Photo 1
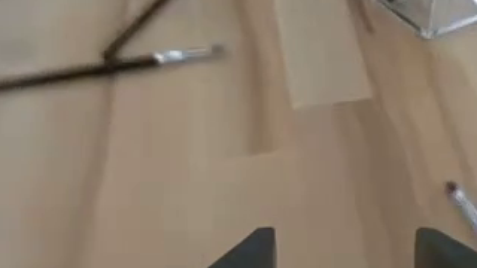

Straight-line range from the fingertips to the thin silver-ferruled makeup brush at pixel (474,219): 11 centimeters.
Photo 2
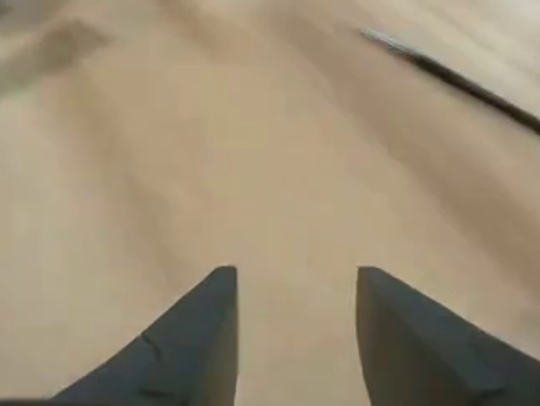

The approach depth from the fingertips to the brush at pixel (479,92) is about 18 centimeters.
